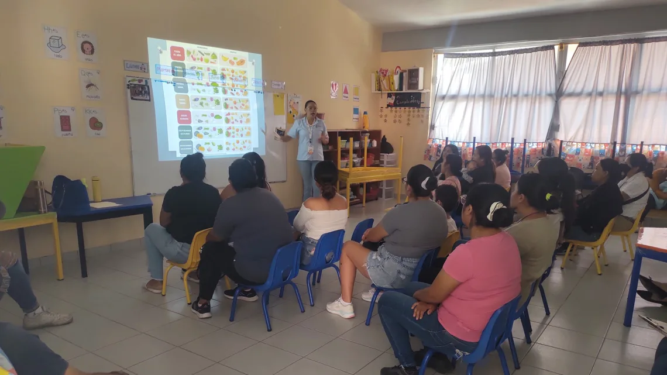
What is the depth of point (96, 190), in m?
3.895
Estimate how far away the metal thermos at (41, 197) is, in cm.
329.9
